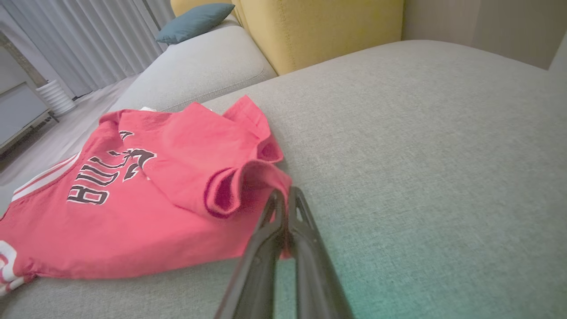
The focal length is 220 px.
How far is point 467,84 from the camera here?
234 millimetres

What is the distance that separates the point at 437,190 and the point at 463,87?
0.155 meters

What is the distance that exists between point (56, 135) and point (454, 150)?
299.3 centimetres

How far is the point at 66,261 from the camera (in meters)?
0.168

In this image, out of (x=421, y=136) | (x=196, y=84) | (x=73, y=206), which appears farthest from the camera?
(x=196, y=84)

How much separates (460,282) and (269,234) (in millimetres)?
119

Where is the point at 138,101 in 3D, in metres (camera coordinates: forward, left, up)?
(0.609, 0.410, 0.216)

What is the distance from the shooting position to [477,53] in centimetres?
29.7

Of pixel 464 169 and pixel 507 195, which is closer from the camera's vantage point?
pixel 507 195

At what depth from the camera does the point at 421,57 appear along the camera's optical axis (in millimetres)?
315

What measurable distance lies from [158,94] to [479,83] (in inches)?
27.14

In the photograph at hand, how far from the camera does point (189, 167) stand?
191 mm

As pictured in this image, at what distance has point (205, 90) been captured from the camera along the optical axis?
1.877ft

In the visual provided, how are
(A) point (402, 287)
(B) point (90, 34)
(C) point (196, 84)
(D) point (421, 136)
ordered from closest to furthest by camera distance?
(A) point (402, 287)
(D) point (421, 136)
(C) point (196, 84)
(B) point (90, 34)

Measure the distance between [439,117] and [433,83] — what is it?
73mm

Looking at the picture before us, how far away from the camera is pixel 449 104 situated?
214 millimetres

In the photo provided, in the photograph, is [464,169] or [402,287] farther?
[464,169]

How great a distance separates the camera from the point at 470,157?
16.7 centimetres

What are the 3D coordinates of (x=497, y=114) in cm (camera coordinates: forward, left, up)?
(19.1, -19.6, 5.8)

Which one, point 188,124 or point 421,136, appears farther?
point 188,124

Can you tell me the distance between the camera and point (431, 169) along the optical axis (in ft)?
0.550

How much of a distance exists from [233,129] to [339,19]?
16.58 inches

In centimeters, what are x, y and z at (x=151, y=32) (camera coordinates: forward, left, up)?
(298.0, 185.0, 203.9)
